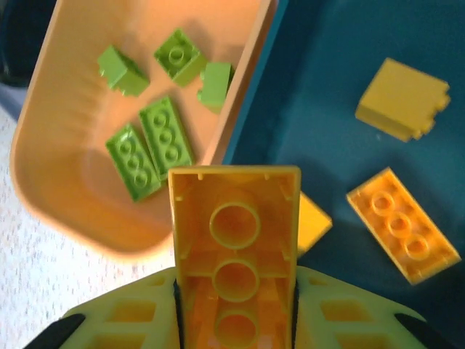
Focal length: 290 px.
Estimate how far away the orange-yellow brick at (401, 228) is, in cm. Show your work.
True size ≈ 3.2 cm
Edges: (380, 244), (424, 211)
Size in the image = √((424 − 380)² + (244 − 211)²) = 55 px
Depth = focal length × true size ÷ size in the image = 290 × 3.2 ÷ 55 = 16.9 cm
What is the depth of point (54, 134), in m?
0.241
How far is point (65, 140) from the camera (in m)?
0.252
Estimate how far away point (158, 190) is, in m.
0.250
